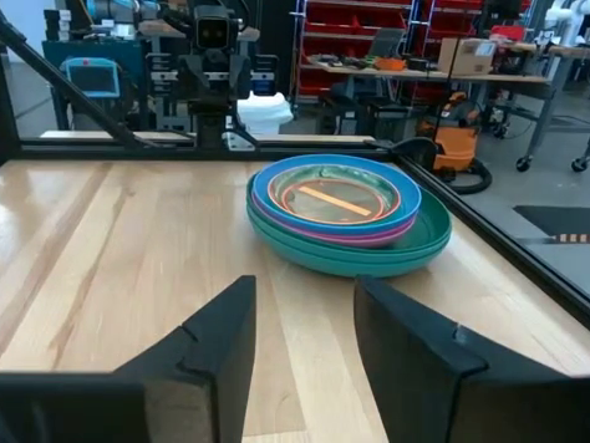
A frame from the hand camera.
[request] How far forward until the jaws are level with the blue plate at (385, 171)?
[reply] 419 mm.
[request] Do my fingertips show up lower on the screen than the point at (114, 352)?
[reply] No.
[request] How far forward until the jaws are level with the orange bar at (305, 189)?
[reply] 403 mm.
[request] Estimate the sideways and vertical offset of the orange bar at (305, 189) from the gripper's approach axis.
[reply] Right by 41 mm and down by 88 mm.
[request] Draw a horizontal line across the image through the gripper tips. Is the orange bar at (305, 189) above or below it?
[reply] Above.
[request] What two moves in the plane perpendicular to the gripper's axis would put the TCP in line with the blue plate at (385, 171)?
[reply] Right by 145 mm and down by 67 mm.
